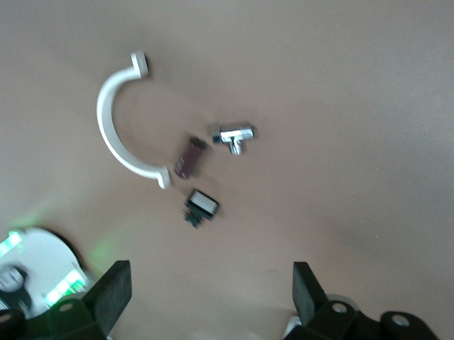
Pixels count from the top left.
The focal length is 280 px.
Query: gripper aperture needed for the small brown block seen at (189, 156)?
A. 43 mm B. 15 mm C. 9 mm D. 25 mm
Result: D. 25 mm
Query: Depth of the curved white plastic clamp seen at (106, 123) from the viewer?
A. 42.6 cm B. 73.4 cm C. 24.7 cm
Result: A. 42.6 cm
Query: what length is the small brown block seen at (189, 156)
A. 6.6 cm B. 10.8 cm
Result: A. 6.6 cm
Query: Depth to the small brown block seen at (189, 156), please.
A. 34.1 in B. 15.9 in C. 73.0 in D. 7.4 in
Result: B. 15.9 in
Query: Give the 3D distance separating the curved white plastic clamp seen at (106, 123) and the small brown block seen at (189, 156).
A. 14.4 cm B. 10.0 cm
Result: A. 14.4 cm
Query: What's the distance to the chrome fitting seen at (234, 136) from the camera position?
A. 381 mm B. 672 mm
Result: A. 381 mm
